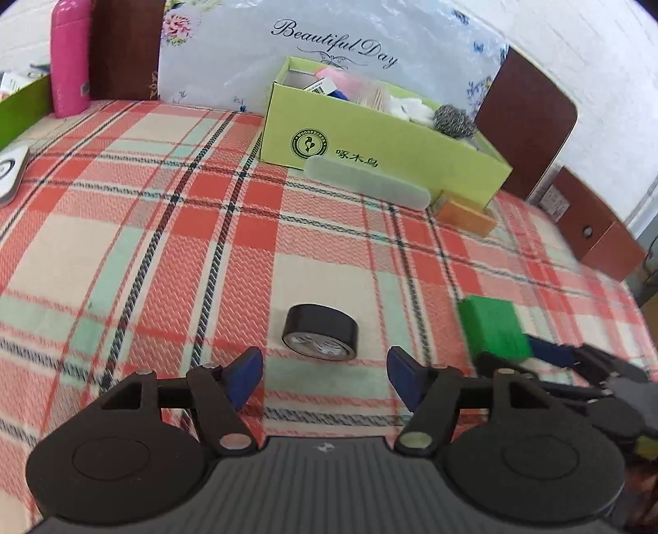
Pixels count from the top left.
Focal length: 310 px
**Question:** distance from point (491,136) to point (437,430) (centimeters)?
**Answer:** 51.7 cm

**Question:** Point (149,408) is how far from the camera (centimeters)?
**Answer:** 6.8 cm

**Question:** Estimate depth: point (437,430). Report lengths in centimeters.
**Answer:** 6.3 cm

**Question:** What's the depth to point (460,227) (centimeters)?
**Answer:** 33.7 cm

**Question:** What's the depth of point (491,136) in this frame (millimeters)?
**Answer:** 420 mm

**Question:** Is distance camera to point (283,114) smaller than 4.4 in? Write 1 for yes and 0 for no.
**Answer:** 0

